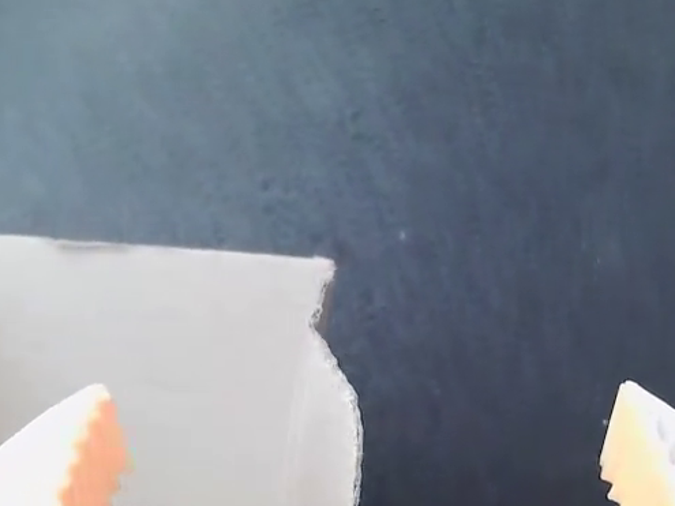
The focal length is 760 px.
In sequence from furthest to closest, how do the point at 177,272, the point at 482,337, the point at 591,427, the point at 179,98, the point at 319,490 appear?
the point at 179,98
the point at 482,337
the point at 591,427
the point at 177,272
the point at 319,490

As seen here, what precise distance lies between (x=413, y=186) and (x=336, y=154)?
0.05 m

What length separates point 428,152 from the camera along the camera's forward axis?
1.174ft

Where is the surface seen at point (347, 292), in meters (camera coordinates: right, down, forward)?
(0.004, 0.017, 0.332)

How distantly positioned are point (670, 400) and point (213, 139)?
268 mm

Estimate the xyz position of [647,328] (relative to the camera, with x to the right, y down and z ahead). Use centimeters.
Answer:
(12.7, 3.0, 28.5)

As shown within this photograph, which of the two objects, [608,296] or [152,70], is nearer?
[608,296]

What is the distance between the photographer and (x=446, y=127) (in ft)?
1.19

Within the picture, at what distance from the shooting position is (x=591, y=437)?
0.888 ft

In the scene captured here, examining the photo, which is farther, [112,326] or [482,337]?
[482,337]

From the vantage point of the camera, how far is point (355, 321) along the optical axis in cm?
32.4

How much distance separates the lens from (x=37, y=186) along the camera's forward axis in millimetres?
426

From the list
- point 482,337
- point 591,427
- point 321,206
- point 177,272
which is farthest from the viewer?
point 321,206

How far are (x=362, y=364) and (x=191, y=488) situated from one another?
5.44 inches

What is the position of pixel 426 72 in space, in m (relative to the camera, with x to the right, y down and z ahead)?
(0.046, -0.095, 0.384)

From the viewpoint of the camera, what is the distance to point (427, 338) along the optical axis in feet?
1.02

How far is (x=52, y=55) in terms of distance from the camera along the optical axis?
1.619 ft

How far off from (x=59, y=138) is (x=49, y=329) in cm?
27.0

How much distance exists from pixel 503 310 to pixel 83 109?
0.30 meters

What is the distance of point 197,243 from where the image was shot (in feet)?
1.21

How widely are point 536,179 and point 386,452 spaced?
14.1cm

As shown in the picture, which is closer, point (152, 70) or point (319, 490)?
point (319, 490)

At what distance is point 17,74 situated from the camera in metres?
0.50
